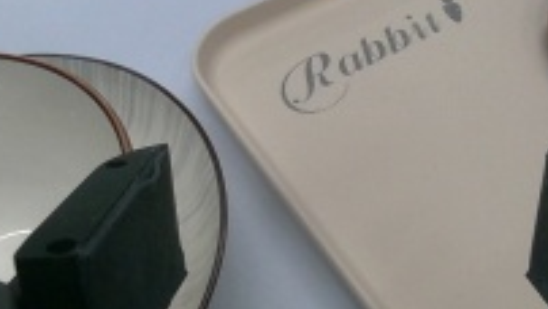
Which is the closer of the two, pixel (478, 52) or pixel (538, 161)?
Between pixel (538, 161) and pixel (478, 52), the nearer to the camera turns out to be pixel (538, 161).
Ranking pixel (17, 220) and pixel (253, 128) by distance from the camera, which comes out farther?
Of pixel (17, 220) and pixel (253, 128), the more remote from the camera is pixel (253, 128).
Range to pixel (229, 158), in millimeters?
From where the picture was taken, pixel (229, 158) is about 244 mm away.
